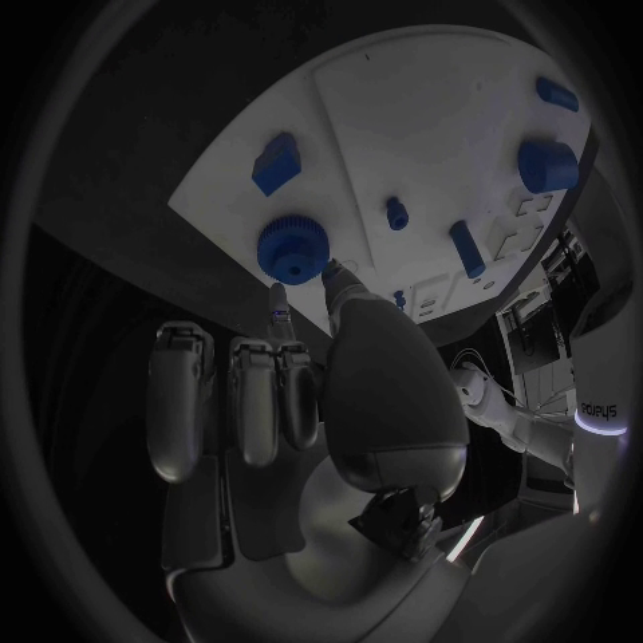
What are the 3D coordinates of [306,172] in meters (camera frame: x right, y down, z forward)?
(-0.007, -0.076, 0.099)

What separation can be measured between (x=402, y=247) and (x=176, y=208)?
18.6cm

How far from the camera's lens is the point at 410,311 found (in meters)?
0.29

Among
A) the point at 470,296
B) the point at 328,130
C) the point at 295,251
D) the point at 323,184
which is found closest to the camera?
the point at 328,130

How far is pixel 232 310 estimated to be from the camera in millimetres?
237

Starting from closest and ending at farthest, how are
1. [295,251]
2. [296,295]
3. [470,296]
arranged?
[295,251], [296,295], [470,296]

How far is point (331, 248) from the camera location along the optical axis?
159 millimetres

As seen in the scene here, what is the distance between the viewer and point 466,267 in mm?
111

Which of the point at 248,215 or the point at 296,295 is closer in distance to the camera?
the point at 248,215

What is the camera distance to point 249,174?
95 millimetres

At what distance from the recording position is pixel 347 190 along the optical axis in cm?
11.2

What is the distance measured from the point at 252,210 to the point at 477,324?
2.197ft

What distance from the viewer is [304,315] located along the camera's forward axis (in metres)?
0.26

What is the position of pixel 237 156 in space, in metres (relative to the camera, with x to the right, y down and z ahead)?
(-0.047, -0.078, 0.083)

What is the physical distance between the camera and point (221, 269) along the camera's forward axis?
0.17 metres

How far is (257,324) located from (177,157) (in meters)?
0.23

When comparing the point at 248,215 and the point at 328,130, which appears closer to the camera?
the point at 328,130

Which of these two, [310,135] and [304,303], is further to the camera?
[304,303]

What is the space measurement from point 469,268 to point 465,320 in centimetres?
41.6

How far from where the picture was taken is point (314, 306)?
0.24 metres

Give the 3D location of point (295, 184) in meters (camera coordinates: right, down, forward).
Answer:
(-0.014, -0.073, 0.105)

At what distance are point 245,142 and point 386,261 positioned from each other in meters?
0.14
